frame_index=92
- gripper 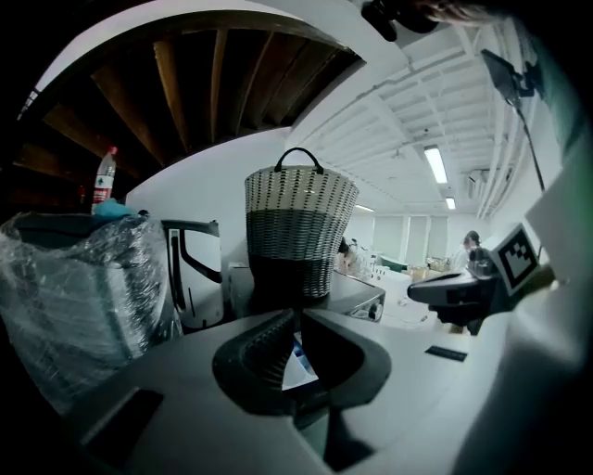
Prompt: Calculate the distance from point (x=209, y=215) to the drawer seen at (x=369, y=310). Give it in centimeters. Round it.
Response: approx. 160 centimetres

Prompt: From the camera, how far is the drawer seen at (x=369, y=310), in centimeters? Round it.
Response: approx. 46 centimetres

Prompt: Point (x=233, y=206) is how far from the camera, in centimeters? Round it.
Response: approx. 149 centimetres

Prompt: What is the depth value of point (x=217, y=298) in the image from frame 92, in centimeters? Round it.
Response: approx. 103 centimetres

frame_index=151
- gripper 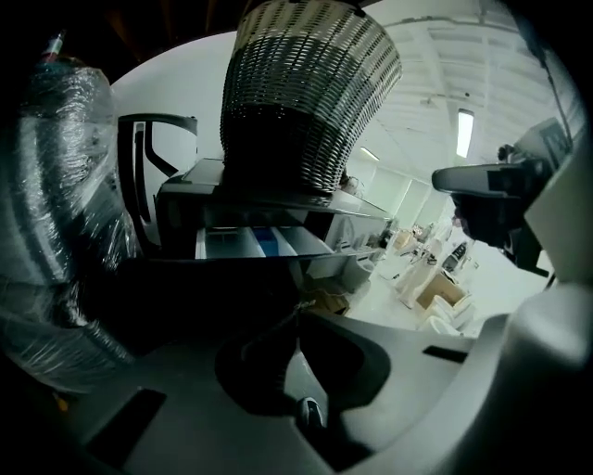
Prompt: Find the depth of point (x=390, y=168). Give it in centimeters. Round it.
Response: approx. 477 centimetres

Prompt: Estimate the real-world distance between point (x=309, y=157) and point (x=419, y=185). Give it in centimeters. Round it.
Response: approx. 610 centimetres

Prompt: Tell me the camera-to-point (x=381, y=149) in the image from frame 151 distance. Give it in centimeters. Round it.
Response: approx. 358 centimetres

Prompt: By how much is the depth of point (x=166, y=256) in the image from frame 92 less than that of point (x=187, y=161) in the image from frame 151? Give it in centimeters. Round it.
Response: 22 centimetres

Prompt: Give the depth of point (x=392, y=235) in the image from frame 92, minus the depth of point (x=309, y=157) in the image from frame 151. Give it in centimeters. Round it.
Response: 488 centimetres

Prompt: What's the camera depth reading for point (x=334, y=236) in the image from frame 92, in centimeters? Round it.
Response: approx. 48 centimetres

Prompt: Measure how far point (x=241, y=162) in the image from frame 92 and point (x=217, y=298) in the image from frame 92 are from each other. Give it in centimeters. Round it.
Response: approx. 143 centimetres

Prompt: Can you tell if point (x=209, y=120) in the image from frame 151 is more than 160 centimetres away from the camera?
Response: no

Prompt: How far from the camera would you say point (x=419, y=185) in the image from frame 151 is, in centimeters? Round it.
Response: approx. 393 centimetres

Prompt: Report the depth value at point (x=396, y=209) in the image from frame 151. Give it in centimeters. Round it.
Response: approx. 465 centimetres

